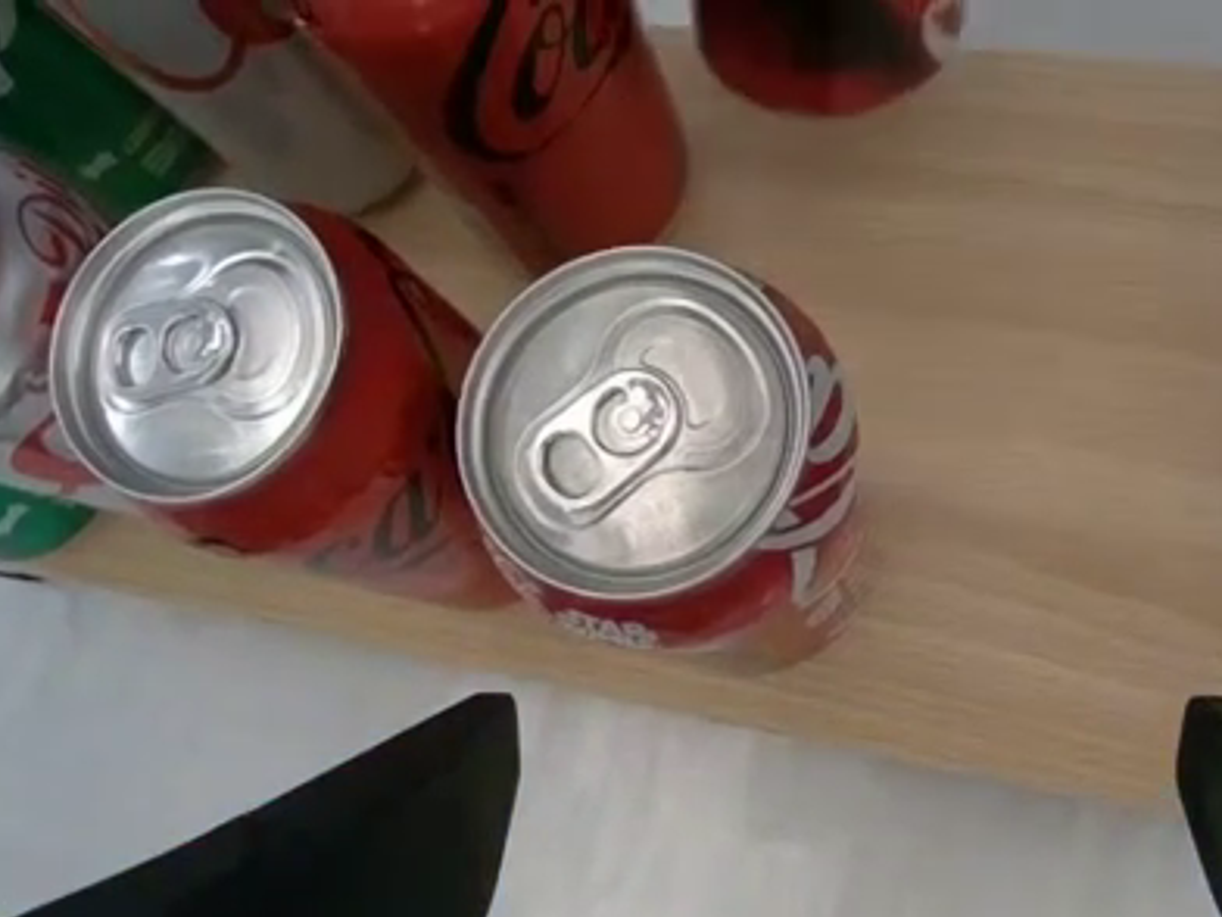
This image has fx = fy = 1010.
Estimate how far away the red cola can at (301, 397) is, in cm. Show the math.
True size ≈ 5.9 cm
Endpoints: (261, 553), (347, 221)
Size in the image = √((347 - 261)² + (553 - 221)²) = 343 px
Distance = focal length × true size / size in the image = 1010 × 5.9 / 343 = 17.4 cm
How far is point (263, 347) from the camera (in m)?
0.164
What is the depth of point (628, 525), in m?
0.147
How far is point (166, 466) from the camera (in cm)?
16.4
